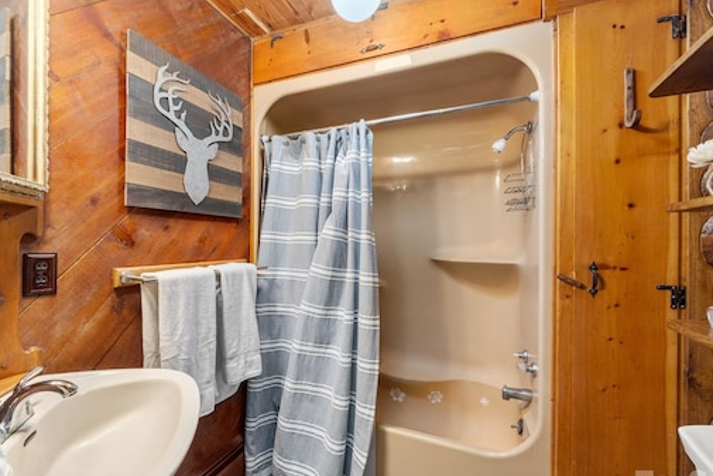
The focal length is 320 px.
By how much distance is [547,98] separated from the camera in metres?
1.31

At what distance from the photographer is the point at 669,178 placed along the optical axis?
3.86ft

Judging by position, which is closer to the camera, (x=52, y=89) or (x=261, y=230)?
(x=52, y=89)

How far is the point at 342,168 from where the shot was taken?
149cm

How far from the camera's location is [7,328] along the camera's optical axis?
2.35 ft

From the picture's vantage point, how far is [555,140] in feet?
4.20

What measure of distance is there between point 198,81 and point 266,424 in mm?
1636

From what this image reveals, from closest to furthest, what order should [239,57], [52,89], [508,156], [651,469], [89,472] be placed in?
[89,472]
[52,89]
[651,469]
[239,57]
[508,156]

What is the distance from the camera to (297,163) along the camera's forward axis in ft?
5.30

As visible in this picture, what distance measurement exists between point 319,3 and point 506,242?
156cm

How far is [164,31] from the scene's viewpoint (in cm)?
122

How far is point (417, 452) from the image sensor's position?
1348 millimetres

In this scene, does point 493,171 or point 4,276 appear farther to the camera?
point 493,171

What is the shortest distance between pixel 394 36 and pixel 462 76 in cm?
38

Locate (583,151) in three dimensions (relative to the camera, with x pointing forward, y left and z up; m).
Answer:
(1.24, -0.80, 0.31)

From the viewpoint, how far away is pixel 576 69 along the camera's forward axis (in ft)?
4.14

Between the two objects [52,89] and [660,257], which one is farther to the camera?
[660,257]

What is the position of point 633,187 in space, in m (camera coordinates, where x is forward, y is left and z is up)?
(1.20, -0.94, 0.17)

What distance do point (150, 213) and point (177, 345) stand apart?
498mm

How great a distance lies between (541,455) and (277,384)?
115 centimetres

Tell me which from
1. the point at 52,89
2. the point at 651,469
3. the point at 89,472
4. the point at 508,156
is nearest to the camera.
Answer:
the point at 89,472

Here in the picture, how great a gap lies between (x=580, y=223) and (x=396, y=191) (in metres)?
1.10

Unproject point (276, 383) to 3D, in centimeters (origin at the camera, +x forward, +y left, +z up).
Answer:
(156, 42, -75)
